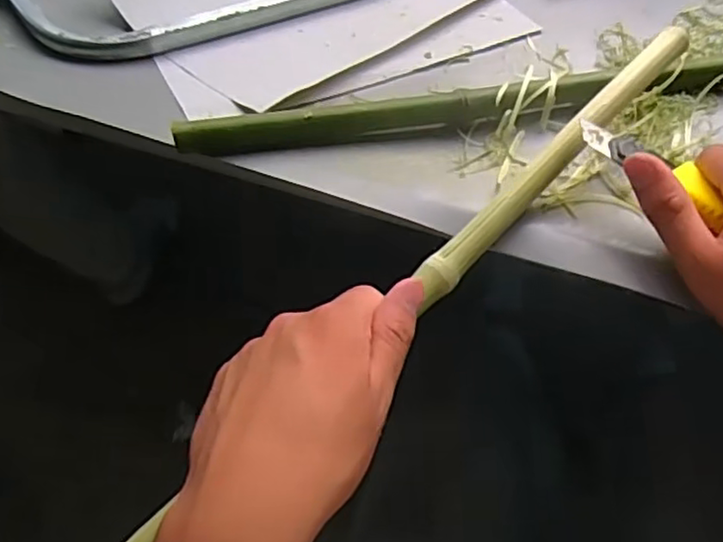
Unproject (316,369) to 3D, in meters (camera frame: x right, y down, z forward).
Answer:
(-0.018, 0.041, 0.277)

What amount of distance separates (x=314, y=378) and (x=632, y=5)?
42.7 cm

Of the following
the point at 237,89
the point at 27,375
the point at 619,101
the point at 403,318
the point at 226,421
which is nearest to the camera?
the point at 226,421

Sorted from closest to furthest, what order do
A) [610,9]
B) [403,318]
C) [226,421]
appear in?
[226,421] → [403,318] → [610,9]

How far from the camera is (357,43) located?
47.8cm

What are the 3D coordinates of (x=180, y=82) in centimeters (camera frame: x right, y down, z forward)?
(-12.4, -13.2, 45.3)

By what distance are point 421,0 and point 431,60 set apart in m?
0.075

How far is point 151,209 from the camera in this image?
1234 millimetres

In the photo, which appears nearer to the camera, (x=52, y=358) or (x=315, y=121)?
(x=315, y=121)

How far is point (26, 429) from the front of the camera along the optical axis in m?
1.160

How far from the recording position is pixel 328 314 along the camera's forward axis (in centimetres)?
29.8

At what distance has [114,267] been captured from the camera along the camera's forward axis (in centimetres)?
119.7

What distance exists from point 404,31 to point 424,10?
32 millimetres

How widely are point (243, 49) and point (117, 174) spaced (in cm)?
73.5

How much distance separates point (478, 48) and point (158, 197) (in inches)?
35.26

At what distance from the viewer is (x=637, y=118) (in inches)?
16.57

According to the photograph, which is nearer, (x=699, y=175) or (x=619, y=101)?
(x=699, y=175)

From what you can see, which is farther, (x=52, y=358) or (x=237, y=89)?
(x=52, y=358)

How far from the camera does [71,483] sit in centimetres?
123.1

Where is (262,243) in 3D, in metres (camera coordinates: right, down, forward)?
(-0.211, -0.061, 1.426)

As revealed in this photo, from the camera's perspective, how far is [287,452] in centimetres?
26.0

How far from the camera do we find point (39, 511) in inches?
46.60

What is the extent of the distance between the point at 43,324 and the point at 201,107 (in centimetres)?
88.9
